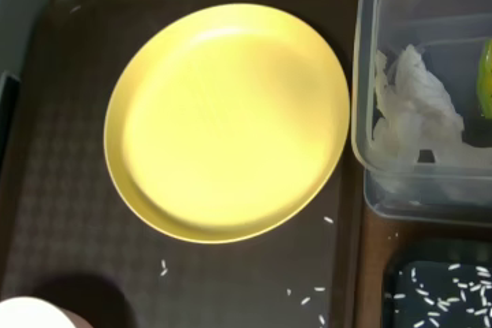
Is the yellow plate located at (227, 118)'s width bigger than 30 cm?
no
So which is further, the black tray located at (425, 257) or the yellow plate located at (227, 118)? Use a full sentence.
Comparing how far the black tray located at (425, 257) and the yellow plate located at (227, 118) are from the camera, the farther is the yellow plate.
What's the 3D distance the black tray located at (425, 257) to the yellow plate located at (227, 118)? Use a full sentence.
The straight-line distance between the black tray located at (425, 257) and the yellow plate located at (227, 118) is 17 cm.
